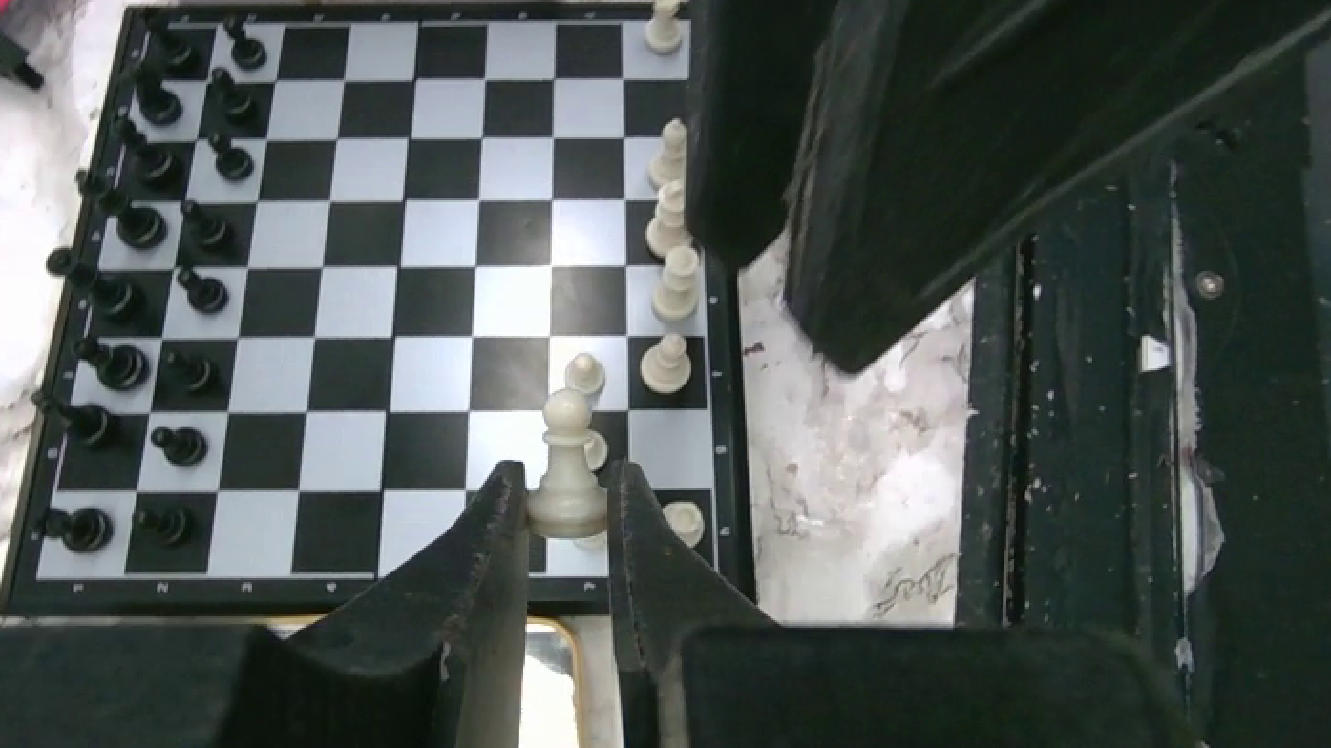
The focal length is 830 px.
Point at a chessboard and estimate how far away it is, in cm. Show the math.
Position in the image: (348, 268)
Endpoints: (61, 313), (737, 306)
Span in the image = √((737 - 61)² + (313 - 306)²) = 676 px
True span ≈ 27.9 cm
Distance from the camera = focal length × true span / span in the image = 830 × 27.9 / 676 = 34.3 cm
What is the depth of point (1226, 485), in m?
0.332
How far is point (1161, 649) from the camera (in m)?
0.315
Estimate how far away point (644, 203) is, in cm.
35.6
